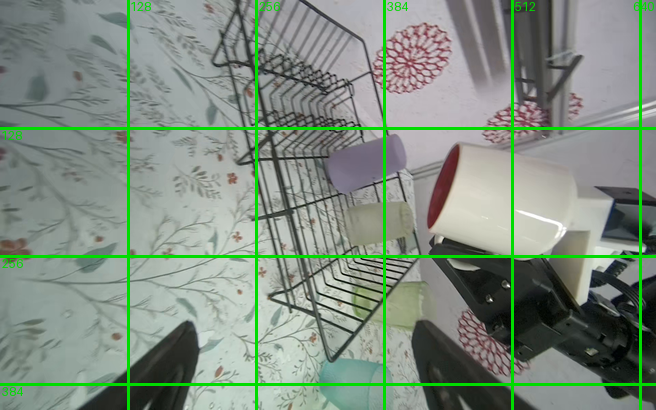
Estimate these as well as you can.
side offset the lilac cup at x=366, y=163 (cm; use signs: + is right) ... 11
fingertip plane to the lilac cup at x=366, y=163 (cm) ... 34
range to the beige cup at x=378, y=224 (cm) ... 42
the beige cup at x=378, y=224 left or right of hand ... right
